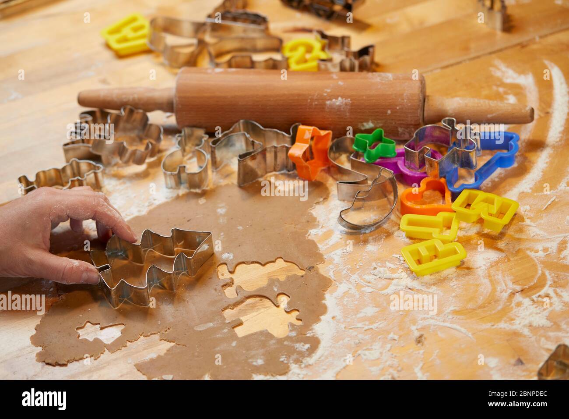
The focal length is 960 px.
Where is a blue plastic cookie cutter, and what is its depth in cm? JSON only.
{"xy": [490, 163], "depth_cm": 85.3}
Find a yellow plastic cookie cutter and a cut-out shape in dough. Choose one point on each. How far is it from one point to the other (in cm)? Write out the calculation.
Yellow plastic cookie cutter: pixel (485, 208), depth ≈ 80.7 cm
Cut-out shape in dough: pixel (256, 275), depth ≈ 78.4 cm
Gap in the image plane ≈ 19.9 cm
Depth gap = 80.7 - 78.4 = 2.3 cm
Distance = √(gap in the image plane² + depth gap²) = √(19.9² + 2.3²) = 20.0 cm
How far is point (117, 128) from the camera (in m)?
0.944
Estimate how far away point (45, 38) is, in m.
1.104
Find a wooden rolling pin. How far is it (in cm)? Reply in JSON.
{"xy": [306, 101], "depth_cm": 89.2}
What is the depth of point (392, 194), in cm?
84.8
